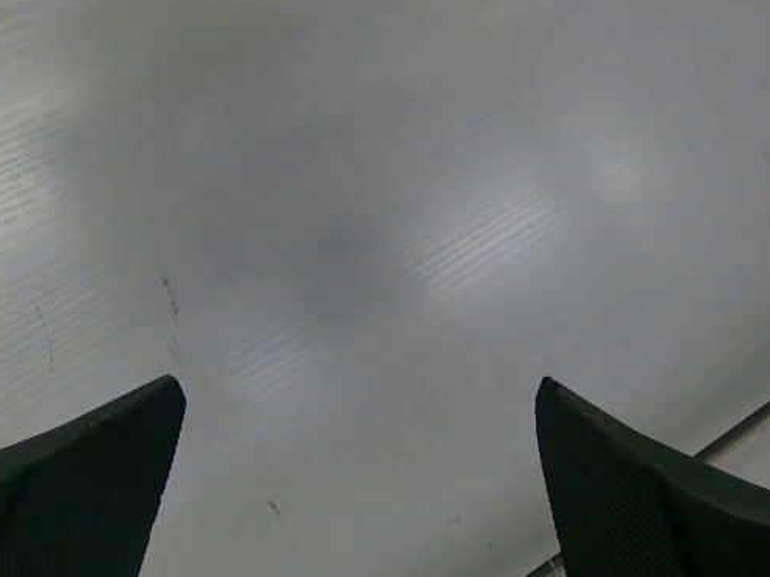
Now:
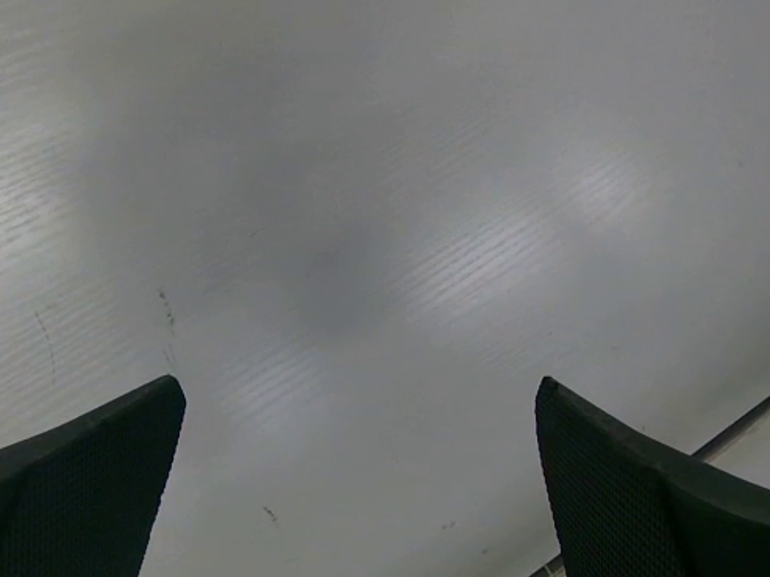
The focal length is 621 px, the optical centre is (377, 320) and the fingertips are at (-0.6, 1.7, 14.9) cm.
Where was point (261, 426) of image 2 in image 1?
[266, 417]
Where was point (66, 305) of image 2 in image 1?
[65, 291]
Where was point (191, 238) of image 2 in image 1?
[195, 223]
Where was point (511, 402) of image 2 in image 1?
[519, 396]
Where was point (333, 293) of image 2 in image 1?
[341, 282]
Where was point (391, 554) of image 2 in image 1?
[395, 548]
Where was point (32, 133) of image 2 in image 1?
[28, 108]
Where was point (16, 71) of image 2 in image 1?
[11, 41]
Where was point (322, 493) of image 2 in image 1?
[326, 486]
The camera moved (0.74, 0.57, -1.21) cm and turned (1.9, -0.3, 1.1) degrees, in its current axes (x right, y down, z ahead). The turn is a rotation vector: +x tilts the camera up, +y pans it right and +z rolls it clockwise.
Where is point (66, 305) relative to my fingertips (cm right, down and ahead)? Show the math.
In image 1: (65, 291)
Lens distortion: small
Corrected for the turn = (65, 291) rotated by (-1.9, 0.3, -1.1) degrees = (69, 318)
Disparity in y = 318 - 305 = 13 px
Pixels from centre = 318 - 320 = -2 px
Depth = (focal length * move down - pixels from centre * move ahead) / disparity = (621 * 0.57 - (-2) * (-1.21)) / 13 = (353.97 - 2.42) / 13 = 351.55 / 13 = 27.0 cm
Right of the camera = (x - centre x) * depth / focal length = (66 - 377) * 27.0 / 621 = -13.5 cm
Down from the camera = (y - centre y) * depth / focal length = (305 - 320) * 27.0 / 621 = -0.7 cm
From the fingertips = (right, down, depth) - fingertips = (-13.5, -0.7, 27.0) - (-0.6, 1.7, 14.9) = (-12.9, -2.4, 12.1) cm
Is that point where the fingertips would close? no
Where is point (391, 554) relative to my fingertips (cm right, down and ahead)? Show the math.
In image 1: (395, 548)
Lens distortion: small
Corrected for the turn = (395, 548) rotated by (-1.9, 0.3, -1.1) degrees = (403, 571)
Disparity in y = 571 - 554 = 17 px
Pixels from centre = 571 - 320 = 251 px
Depth = (focal length * move down - pixels from centre * move ahead) / disparity = (621 * 0.57 - 251 * (-1.21)) / 17 = (353.97 - (-303.71)) / 17 = 657.68 / 17 = 38.7 cm
Right of the camera = (x - centre x) * depth / focal length = (391 - 377) * 38.7 / 621 = 0.9 cm
Down from the camera = (y - centre y) * depth / focal length = (554 - 320) * 38.7 / 621 = 14.6 cm
From the fingertips = (right, down, depth) - fingertips = (0.9, 14.6, 38.7) - (-0.6, 1.7, 14.9) = (1.5, 12.9, 23.8) cm
Is that point where the fingertips would close? no
